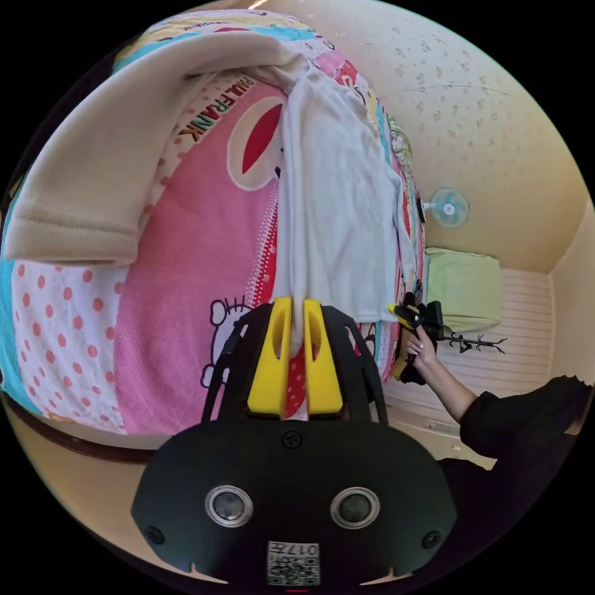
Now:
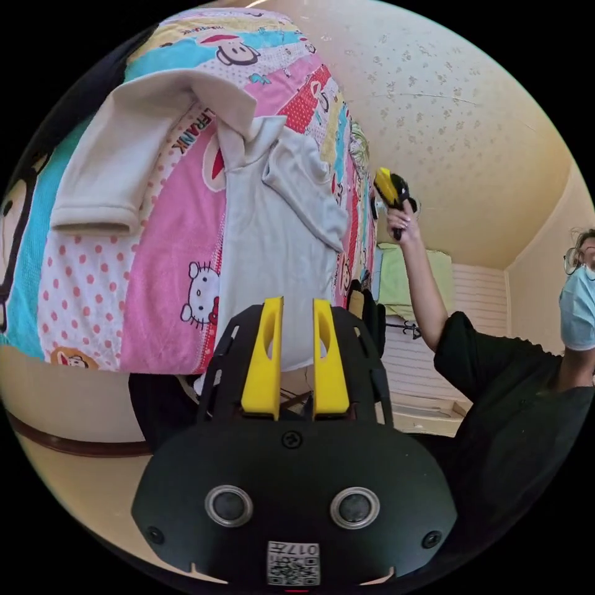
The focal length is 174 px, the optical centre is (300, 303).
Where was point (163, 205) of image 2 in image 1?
[165, 215]
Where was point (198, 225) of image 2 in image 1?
[223, 242]
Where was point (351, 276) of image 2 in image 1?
[405, 289]
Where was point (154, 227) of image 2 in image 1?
[149, 252]
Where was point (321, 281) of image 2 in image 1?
[380, 301]
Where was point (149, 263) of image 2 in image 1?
[146, 311]
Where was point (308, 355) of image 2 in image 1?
hidden
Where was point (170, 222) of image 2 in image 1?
[175, 241]
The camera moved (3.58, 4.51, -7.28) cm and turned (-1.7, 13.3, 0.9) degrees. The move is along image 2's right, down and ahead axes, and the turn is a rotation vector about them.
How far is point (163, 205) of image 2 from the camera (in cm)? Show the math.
Same point in image 1: (165, 215)
Lens distortion: too large to triangulate
Estimated depth ≈ 13.7 cm
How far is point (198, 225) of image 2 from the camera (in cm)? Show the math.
Same point in image 1: (223, 242)
Lens distortion: too large to triangulate
Estimated depth ≈ 18.1 cm
